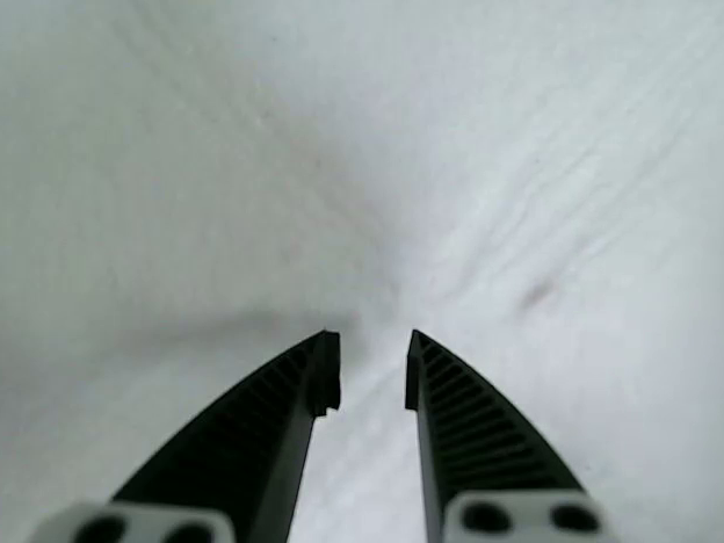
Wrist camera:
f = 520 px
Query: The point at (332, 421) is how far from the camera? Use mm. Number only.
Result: 135
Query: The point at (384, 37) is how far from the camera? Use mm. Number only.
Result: 138
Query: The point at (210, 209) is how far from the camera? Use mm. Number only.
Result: 133
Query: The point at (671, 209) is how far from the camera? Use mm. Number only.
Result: 146
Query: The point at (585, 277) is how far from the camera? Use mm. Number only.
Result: 143
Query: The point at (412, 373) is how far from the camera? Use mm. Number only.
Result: 118
